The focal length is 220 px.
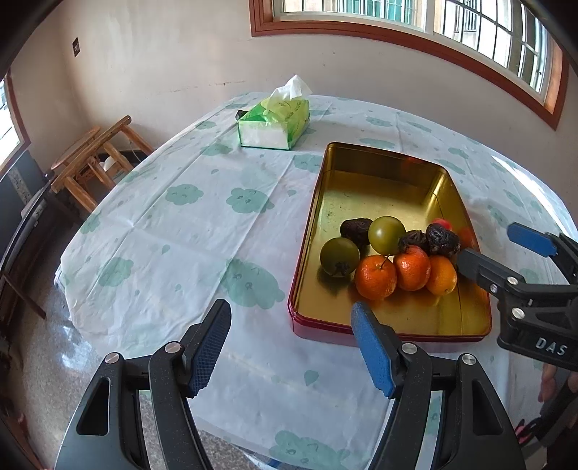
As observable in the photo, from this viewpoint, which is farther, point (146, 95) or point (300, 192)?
point (146, 95)

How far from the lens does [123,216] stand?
0.901ft

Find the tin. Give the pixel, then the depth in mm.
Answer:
(421,316), 178 mm

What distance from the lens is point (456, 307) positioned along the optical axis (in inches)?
7.03

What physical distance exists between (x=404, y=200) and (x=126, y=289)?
367 mm

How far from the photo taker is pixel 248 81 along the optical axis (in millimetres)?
853

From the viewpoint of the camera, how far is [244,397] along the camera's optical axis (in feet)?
0.48

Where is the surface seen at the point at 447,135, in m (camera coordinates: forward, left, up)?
(0.424, -0.415, 0.290)

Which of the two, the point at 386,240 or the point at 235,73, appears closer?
the point at 386,240

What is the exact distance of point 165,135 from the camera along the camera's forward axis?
125.9 centimetres

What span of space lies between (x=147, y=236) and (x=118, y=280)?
69mm

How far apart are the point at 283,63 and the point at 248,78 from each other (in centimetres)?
19.7

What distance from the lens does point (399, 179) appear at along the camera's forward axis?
0.929 feet

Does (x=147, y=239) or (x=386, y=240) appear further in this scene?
(x=147, y=239)

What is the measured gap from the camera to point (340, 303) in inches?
7.55

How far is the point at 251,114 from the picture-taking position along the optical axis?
1.073ft

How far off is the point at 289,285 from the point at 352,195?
146 mm

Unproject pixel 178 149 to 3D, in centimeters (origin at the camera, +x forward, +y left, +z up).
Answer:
(38.2, 22.7, 19.4)
